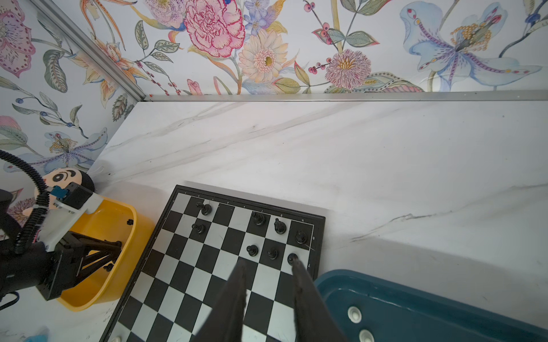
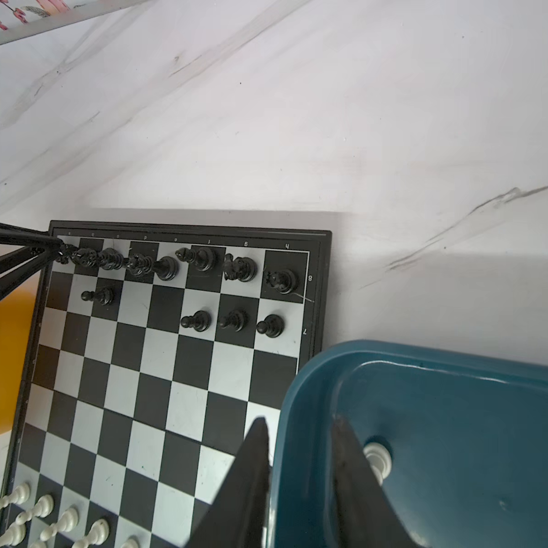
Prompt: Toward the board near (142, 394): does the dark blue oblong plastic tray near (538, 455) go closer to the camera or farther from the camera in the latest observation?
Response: Farther.

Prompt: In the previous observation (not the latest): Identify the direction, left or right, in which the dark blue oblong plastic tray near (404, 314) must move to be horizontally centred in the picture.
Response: Left.

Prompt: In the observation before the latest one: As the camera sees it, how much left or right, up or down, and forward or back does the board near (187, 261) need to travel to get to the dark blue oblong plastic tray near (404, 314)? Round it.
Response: 30cm to the right / 1cm down / 10cm back.

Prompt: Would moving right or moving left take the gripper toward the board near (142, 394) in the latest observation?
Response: Left.

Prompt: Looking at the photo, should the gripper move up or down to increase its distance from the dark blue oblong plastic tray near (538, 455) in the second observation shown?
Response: Up.

